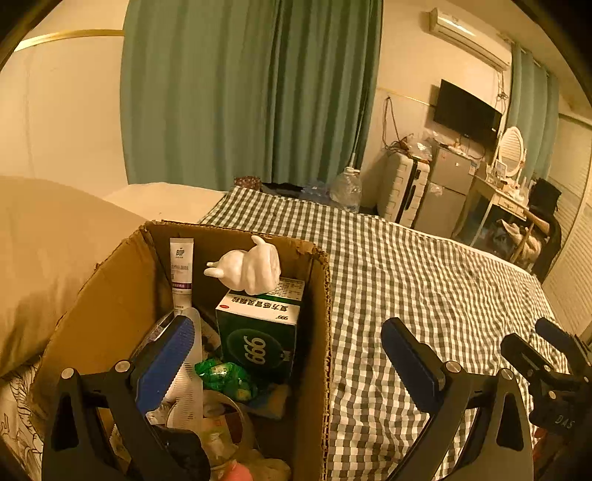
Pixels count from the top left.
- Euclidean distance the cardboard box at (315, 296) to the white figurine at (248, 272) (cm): 6.7
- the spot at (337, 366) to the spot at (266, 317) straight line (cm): 14.5
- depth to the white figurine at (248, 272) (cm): 20.2
